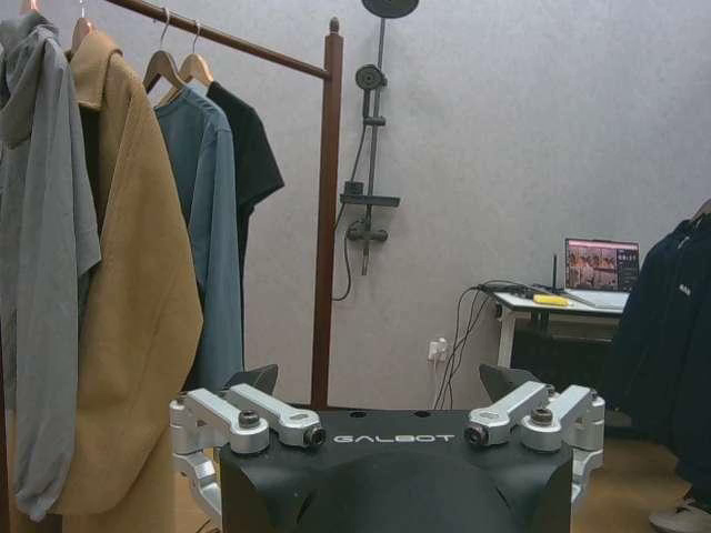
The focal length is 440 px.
- depth order the surface at x=361, y=258 vs the surface at x=13, y=399 - farther: the surface at x=361, y=258
- real distance the surface at x=281, y=18 to the surface at x=567, y=300: 6 feet
- camera-to-surface at x=281, y=18 distance: 7 feet
- depth reading for the surface at x=516, y=282: 7 feet
- depth at the surface at x=551, y=87: 7 feet
- camera depth of the surface at x=567, y=300: 6 feet
